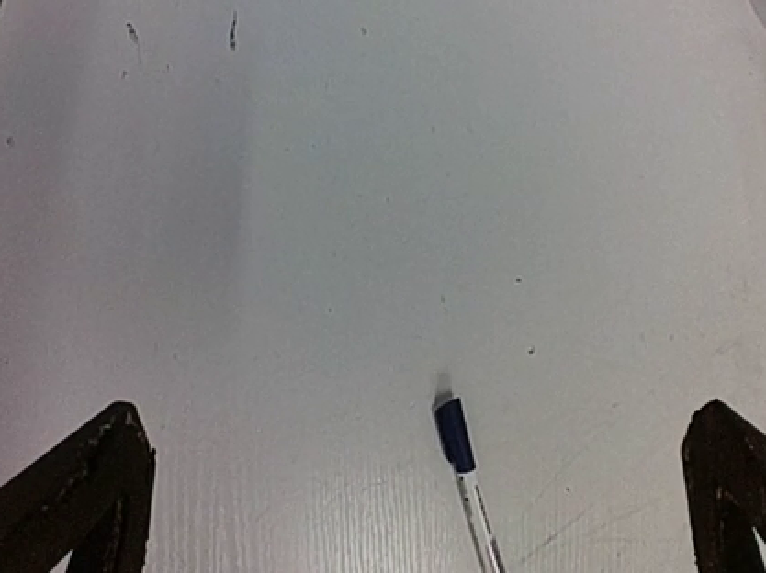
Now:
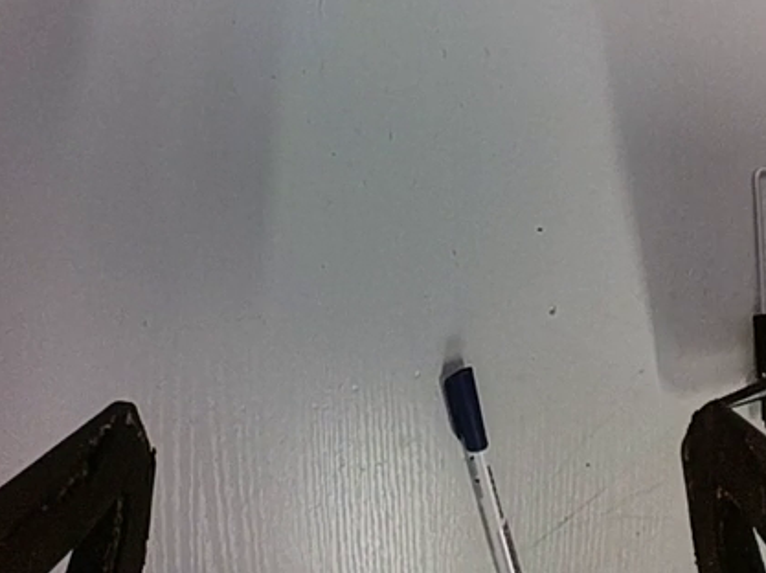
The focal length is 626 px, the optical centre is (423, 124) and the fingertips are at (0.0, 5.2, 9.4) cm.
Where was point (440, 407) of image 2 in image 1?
[433, 433]
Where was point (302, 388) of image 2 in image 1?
[310, 415]
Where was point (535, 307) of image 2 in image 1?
[516, 347]
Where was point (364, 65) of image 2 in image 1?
[364, 139]
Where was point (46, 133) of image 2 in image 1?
[91, 191]
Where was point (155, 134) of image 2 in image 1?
[184, 195]
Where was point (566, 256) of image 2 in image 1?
[544, 302]
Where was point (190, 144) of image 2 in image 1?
[214, 204]
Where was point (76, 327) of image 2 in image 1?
[111, 357]
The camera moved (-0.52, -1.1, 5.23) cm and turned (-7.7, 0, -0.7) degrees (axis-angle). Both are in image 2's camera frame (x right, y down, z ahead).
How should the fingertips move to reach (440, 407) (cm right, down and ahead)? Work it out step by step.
Match in image 1: (433, 433)
Lens distortion: too large to triangulate
Depth ≈ 28.4 cm
Right of the camera ≈ 0.9 cm
Down from the camera ≈ 13.8 cm
Offset = (right, down, depth) − fingertips = (0.9, 13.8, 28.4) − (0.0, 5.2, 9.4) = (0.9, 8.6, 19.0) cm
Is that point where the fingertips would close? no
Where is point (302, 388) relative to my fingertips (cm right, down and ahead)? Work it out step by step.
Match in image 1: (310, 415)
Lens distortion: too large to triangulate
Depth ≈ 26.7 cm
Right of the camera ≈ -5.6 cm
Down from the camera ≈ 12.1 cm
Offset = (right, down, depth) − fingertips = (-5.6, 12.1, 26.7) − (0.0, 5.2, 9.4) = (-5.6, 6.9, 17.3) cm
Is that point where the fingertips would close? no
